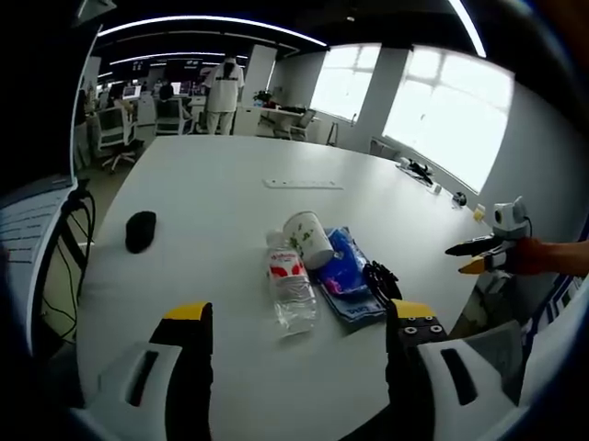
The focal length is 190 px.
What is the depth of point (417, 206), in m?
0.80
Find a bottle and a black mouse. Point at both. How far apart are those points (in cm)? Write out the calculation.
Bottle: pixel (293, 296), depth ≈ 24.2 cm
Black mouse: pixel (142, 222), depth ≈ 26.6 cm
Difference across the image ≈ 29.2 cm
Depth difference = 26.6 - 24.2 = 2.4 cm
Distance = √(difference across the image² + depth difference²) = √(29.2² + 2.4²) = 29.3 cm
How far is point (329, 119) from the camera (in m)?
3.79
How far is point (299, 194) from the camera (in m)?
0.56
